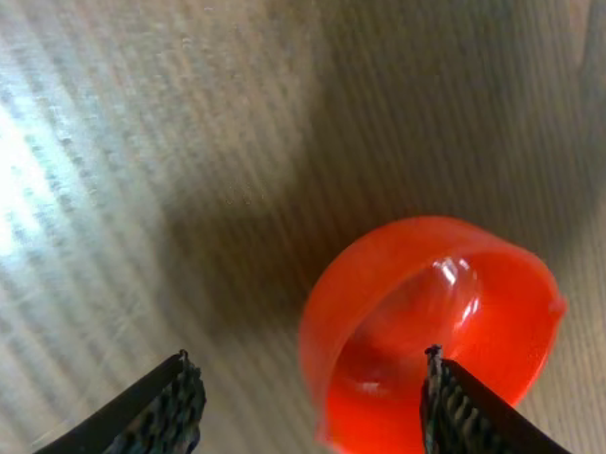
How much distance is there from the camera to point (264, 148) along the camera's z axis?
10.5cm

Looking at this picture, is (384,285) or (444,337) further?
(444,337)

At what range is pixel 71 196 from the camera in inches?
3.82

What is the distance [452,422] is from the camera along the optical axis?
0.267 ft

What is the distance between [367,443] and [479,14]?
0.113 meters

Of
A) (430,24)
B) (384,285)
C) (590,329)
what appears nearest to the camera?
(384,285)

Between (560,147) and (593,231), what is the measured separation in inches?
1.35

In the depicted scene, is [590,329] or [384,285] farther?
[590,329]

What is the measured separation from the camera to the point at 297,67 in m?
0.102

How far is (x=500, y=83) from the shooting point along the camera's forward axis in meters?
0.117

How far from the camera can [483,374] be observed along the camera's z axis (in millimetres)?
117

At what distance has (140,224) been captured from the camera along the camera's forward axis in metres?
0.103

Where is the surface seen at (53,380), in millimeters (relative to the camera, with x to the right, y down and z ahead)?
(-61, 38, 107)

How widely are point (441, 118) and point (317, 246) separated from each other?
4.7cm

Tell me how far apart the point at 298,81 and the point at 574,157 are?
0.294 feet

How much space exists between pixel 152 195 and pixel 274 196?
0.094 ft

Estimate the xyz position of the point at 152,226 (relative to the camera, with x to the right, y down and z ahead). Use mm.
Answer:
(-35, 0, 104)

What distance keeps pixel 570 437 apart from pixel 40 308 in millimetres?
191

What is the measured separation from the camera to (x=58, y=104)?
9.2cm

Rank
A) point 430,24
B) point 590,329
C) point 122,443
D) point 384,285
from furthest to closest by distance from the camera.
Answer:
point 590,329, point 430,24, point 384,285, point 122,443

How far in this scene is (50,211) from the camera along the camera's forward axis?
97 mm

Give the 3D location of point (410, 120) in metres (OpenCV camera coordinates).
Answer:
(0.028, -0.028, 0.113)

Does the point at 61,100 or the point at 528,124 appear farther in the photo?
the point at 528,124
